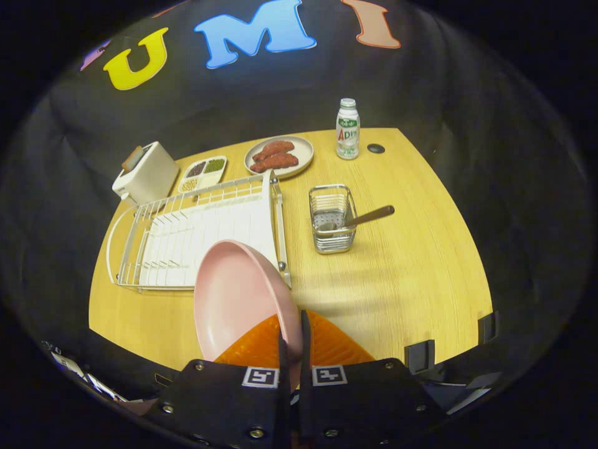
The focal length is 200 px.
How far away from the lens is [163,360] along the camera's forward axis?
0.837ft

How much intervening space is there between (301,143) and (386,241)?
412mm

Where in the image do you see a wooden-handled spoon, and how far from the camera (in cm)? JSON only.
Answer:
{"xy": [360, 217], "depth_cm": 27.6}

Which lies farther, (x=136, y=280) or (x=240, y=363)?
(x=136, y=280)

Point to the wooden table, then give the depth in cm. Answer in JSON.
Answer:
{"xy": [420, 274], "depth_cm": 30.5}

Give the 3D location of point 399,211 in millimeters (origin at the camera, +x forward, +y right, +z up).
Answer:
(401, 216, 33)

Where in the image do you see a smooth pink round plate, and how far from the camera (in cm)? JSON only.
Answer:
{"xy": [237, 299], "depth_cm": 19.7}

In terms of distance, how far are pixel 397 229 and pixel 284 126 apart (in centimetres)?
53.6

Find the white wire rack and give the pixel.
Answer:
(190, 240)

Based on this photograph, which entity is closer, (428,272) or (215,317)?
(215,317)

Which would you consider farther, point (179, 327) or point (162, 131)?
point (162, 131)

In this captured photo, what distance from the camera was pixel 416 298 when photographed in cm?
28.0

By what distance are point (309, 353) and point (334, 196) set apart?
32.1cm

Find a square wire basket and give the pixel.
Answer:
(332, 217)

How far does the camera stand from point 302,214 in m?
0.436

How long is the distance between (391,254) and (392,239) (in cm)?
3.9

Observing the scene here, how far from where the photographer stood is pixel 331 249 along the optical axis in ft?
1.159

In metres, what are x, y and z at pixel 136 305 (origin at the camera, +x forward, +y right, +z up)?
(0.347, -0.406, -0.225)

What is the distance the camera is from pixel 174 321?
0.316m

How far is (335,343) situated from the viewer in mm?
89

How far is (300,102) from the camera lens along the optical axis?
54.8cm

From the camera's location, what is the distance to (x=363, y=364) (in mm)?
63
